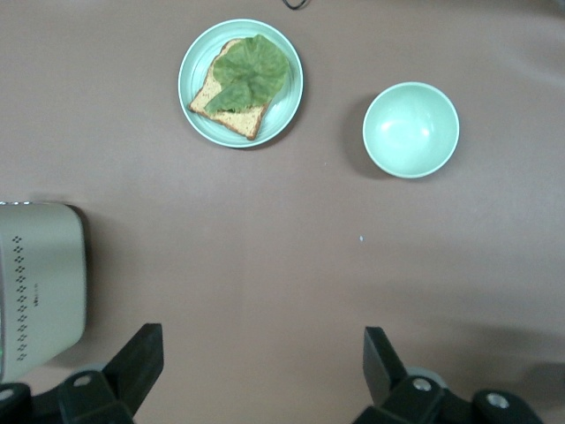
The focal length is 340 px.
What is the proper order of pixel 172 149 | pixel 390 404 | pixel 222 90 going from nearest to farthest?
pixel 390 404 < pixel 222 90 < pixel 172 149

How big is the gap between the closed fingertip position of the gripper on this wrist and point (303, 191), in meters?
0.41

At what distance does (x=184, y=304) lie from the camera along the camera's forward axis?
0.59 meters

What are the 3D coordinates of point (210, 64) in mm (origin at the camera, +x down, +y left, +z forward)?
(-246, 121, 552)

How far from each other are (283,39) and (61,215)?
1.475 feet

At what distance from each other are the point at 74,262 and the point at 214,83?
1.210 feet

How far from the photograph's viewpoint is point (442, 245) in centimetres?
54.1

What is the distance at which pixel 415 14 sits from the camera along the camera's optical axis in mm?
529

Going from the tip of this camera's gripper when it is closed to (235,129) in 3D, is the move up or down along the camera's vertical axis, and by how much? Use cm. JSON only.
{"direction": "up", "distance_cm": 19.9}

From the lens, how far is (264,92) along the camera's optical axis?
0.53 metres

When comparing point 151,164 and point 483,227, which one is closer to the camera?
point 483,227

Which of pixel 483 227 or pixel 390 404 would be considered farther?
pixel 483 227

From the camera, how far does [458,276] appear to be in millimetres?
541

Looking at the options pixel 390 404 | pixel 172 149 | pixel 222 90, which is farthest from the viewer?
pixel 172 149

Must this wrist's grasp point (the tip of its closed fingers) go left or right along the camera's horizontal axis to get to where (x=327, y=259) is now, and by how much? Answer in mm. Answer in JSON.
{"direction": "right", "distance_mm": 80}

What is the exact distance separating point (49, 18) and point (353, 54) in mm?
520

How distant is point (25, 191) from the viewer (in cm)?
60.2

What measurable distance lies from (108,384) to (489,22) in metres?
0.66

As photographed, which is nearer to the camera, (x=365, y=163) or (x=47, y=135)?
(x=365, y=163)

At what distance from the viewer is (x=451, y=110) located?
0.49 meters

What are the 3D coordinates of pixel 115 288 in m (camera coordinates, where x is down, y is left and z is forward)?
(0.127, 0.298, 0.596)

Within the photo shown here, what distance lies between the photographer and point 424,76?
0.53m

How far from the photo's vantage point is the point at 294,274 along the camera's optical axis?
1.857 feet

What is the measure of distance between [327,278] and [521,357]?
329 millimetres

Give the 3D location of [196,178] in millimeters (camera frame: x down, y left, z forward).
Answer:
(-62, 149, 573)

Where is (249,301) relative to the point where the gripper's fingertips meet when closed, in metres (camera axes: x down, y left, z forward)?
(0.082, 0.050, 0.411)

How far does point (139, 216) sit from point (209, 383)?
31.3 centimetres
